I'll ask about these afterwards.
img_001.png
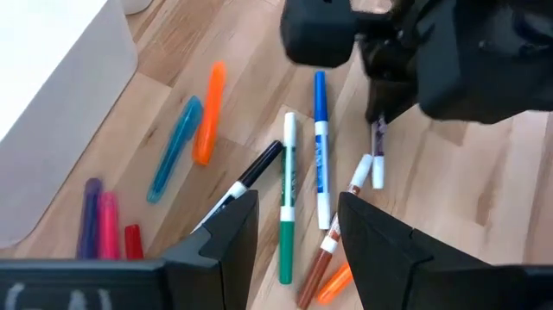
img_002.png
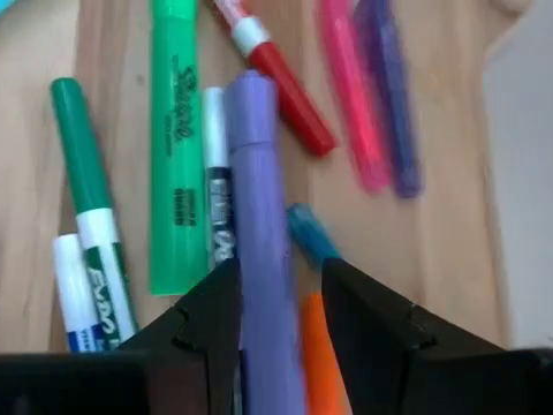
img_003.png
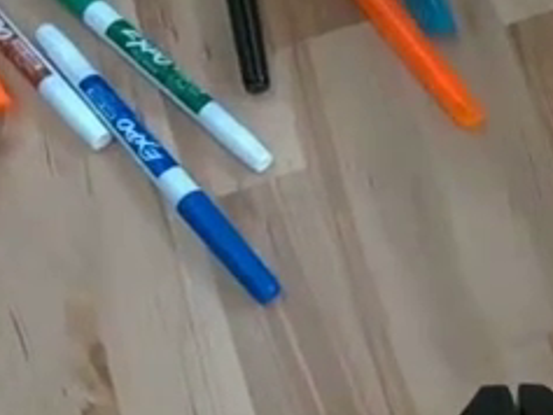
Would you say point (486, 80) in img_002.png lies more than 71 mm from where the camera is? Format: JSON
{"estimate": true}
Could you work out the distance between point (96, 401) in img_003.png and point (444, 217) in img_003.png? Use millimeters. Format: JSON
{"estimate_mm": 138}
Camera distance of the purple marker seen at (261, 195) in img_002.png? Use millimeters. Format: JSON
{"estimate_mm": 124}
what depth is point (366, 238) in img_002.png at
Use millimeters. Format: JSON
{"estimate_mm": 142}
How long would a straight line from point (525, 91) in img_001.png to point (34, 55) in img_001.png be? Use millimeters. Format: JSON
{"estimate_mm": 233}
